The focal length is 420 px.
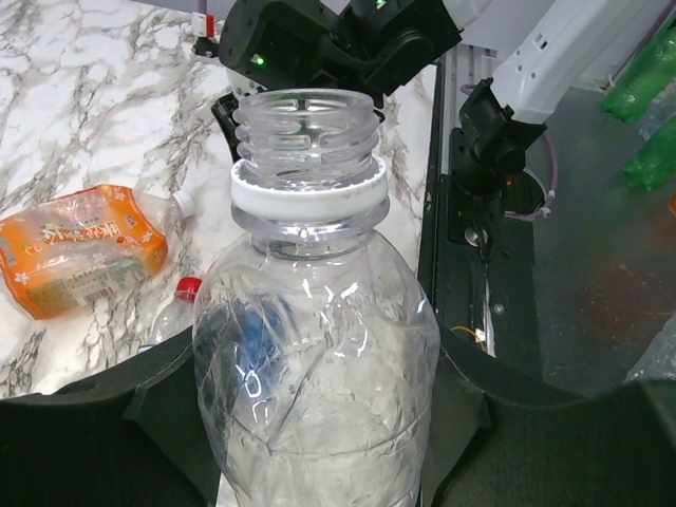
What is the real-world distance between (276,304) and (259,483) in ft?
0.134

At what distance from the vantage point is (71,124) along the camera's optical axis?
1.802 feet

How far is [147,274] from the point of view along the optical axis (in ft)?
1.446

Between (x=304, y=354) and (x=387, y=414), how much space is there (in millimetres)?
22

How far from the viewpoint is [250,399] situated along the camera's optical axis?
84 mm

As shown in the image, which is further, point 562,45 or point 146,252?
point 146,252

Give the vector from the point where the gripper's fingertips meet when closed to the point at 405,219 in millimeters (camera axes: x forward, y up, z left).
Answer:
(389, 70, -89)

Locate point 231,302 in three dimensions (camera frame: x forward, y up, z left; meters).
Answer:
(0.088, -0.009, 0.023)

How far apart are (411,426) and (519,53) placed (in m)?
0.441

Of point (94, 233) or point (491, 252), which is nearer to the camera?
point (94, 233)

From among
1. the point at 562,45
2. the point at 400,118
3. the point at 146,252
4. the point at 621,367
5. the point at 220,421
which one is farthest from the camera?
the point at 400,118

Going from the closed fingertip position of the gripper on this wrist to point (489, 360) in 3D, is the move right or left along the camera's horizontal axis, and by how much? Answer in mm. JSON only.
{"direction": "right", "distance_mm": 40}

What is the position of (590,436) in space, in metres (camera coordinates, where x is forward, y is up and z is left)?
(0.041, -0.018, -0.025)

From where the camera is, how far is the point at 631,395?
0.035 meters

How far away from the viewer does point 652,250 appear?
1.824 feet

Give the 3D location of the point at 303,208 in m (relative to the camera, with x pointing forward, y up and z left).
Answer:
(0.073, 0.009, 0.007)

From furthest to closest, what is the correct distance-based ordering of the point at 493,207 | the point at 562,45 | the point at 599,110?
the point at 599,110 > the point at 493,207 > the point at 562,45

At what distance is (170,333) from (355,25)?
13.43 inches

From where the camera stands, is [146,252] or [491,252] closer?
[146,252]

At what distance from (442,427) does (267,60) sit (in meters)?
0.291

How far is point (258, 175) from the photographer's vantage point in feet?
0.242

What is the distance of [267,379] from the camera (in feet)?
0.271

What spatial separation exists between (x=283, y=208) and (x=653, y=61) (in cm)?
76.7

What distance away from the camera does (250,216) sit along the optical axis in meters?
0.078

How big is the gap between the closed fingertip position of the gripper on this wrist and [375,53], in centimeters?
24.4

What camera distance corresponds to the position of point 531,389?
73mm

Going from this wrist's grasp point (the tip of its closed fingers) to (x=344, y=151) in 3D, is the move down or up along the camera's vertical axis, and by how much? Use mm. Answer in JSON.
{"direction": "up", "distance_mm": 38}
